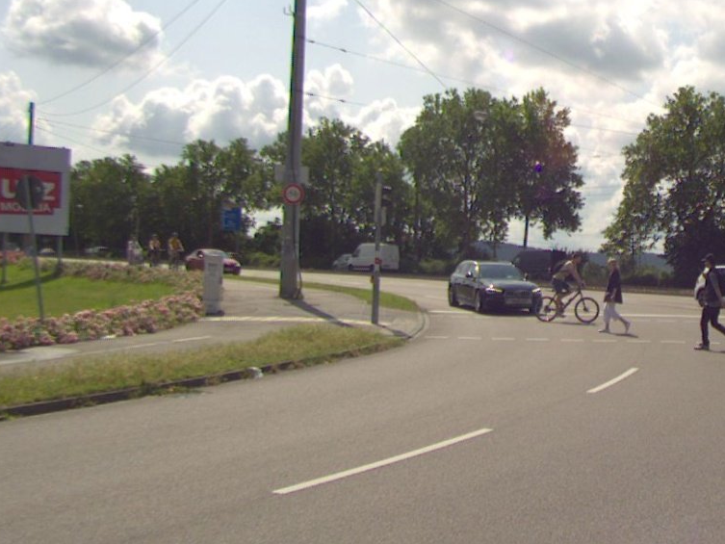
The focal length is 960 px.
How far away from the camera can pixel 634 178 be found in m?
70.1

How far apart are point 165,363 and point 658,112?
64679mm

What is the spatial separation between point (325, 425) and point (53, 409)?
3.10 meters

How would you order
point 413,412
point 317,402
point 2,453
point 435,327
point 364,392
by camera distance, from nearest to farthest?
point 2,453 < point 413,412 < point 317,402 < point 364,392 < point 435,327

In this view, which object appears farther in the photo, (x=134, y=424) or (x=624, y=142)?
(x=624, y=142)

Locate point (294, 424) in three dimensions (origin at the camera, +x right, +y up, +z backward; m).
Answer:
(-0.61, -1.40, -9.44)

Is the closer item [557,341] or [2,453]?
[2,453]

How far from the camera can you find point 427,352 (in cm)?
1621

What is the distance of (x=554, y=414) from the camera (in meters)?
9.63

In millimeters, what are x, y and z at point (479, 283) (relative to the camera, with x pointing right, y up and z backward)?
(3400, -334, -27745)

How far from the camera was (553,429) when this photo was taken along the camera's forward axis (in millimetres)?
8705

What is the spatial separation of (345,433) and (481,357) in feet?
22.5

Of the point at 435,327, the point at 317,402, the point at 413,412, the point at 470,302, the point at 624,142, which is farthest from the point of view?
the point at 624,142

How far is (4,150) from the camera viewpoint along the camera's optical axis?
50795 mm

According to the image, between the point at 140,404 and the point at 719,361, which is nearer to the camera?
the point at 140,404

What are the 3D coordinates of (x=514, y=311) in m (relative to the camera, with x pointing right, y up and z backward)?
(4.30, -1.08, -26.82)

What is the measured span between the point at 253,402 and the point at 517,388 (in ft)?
10.2

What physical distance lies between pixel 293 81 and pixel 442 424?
21.8 m

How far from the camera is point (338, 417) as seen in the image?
32.1 feet

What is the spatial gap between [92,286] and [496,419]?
106 ft

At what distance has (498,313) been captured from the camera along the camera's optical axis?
25937 millimetres

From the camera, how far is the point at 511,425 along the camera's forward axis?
29.6ft

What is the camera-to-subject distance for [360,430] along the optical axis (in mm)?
8977
